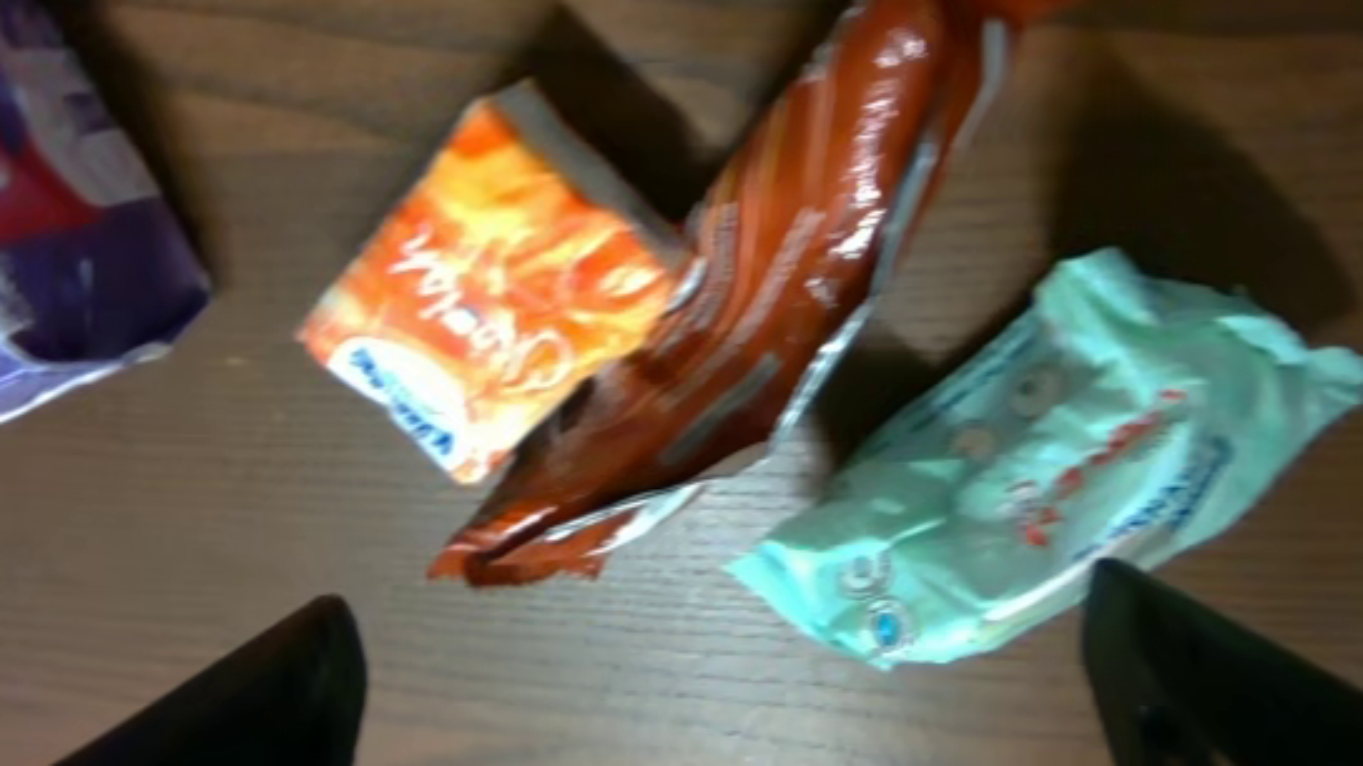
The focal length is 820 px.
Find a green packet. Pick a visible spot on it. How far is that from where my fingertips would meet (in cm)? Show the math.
Where the fingertips would meet: pixel (696, 650), depth ≈ 9.5 cm
Green packet: pixel (1110, 433), depth ≈ 14.1 cm
Ahead = object depth - fingertip depth = 14.1 - 9.5 = 4.6 cm
Right of the fingertips ≈ 7.2 cm
Down from the fingertips ≈ -2.1 cm
Distance = √(ahead² + right² + down²) = √(4.6² + 7.2² + (-2.1)²) = 8.8 cm
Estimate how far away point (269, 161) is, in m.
0.187
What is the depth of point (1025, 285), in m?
0.180
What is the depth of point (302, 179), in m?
0.188
